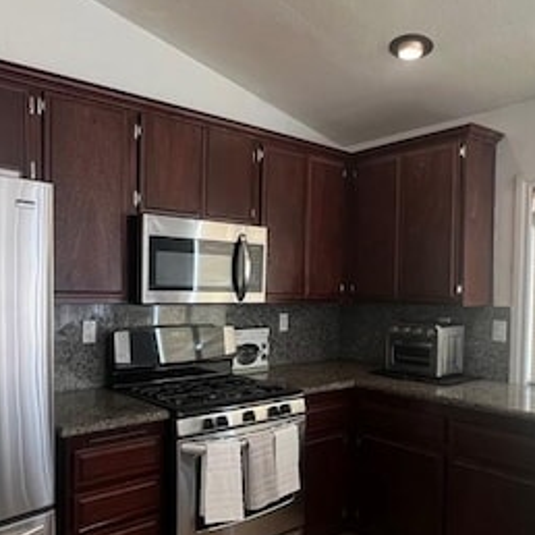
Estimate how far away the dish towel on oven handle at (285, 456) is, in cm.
250.8
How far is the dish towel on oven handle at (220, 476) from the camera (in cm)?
226.0
